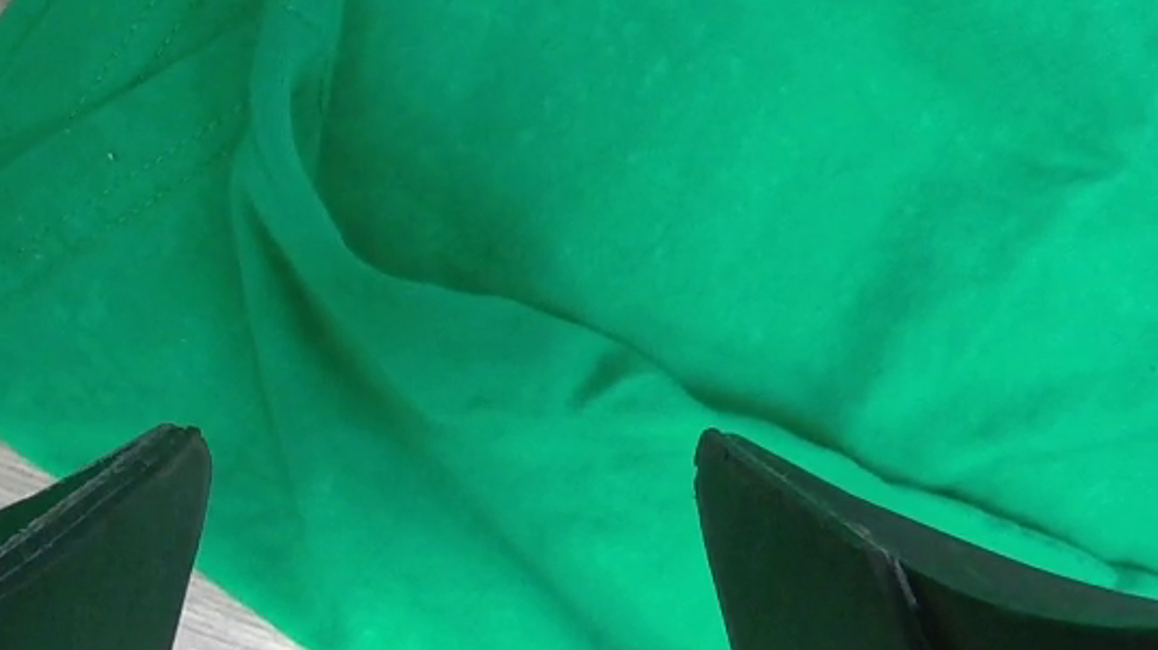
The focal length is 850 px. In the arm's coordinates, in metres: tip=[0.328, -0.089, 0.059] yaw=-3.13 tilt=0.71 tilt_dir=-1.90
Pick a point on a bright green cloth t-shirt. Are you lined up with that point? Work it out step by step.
Bright green cloth t-shirt: at (454, 169)
Going straight down, the gripper lands at: (399, 390)
Error right in the image ≈ 0.013 m
Error up in the image ≈ 0.048 m
Image right, in the arm's axes = (cos(yaw), sin(yaw)) = (cos(-3.13), sin(-3.13)) = (-1.000, -0.012)
Image up, in the arm's axes = (-sin(yaw), cos(yaw)) = (0.012, -1.000)
Move = error right × image right + error up × image up = 0.013 × (-1.000, -0.012) + 0.048 × (0.012, -1.000) = (-0.012, -0.048) m
Goal = tip + move = (0.328, -0.089) + (-0.012, -0.048) = (0.316, -0.137) m
Length of the move = √((-0.012)² + (-0.048)²) = 0.049 m
Lined up (within 0.02 m)? 0.049 ≥ 0.02, so no
